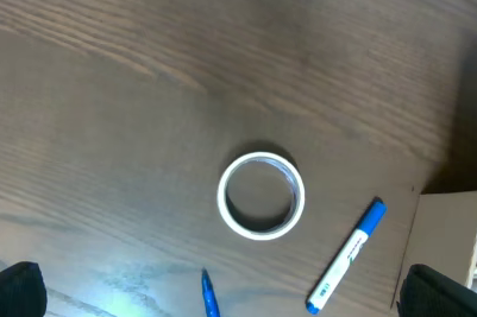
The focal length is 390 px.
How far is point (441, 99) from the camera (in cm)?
45.9
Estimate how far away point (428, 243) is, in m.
0.395
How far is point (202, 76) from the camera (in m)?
0.436
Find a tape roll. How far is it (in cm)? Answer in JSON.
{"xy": [268, 158], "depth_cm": 41.6}
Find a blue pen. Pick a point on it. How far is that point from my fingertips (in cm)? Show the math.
Where the fingertips would meet: at (215, 284), depth ≈ 9.5 cm
Blue pen: at (376, 211), depth ≈ 42.0 cm
Forward = object depth - fingertip depth = 42.0 - 9.5 = 32.5 cm
Right of the fingertips ≈ 17.2 cm
Down from the fingertips ≈ 3.6 cm
Total distance = √(forward² + right² + down²) = √(32.5² + 17.2² + 3.6²) = 36.9 cm
